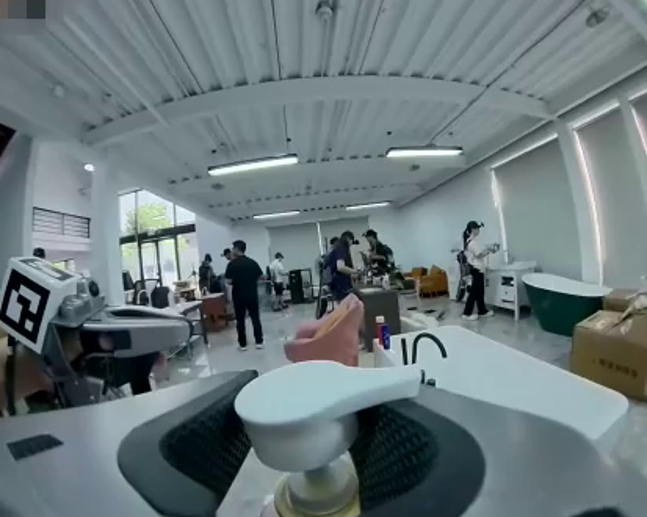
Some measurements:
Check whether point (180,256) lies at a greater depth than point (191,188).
yes

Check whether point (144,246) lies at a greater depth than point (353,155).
yes

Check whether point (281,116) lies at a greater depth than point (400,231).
no

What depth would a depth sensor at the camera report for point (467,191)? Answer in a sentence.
In camera coordinates, point (467,191) has a depth of 4.6 m.

